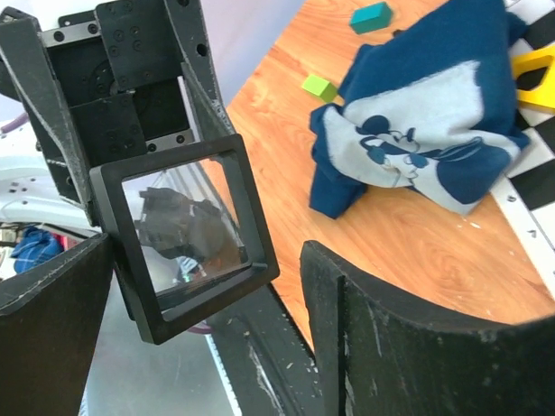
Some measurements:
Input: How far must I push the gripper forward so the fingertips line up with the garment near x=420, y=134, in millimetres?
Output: About 204 millimetres, forward only.
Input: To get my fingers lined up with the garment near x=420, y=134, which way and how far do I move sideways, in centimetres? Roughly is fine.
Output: Best guess: 20 centimetres right.
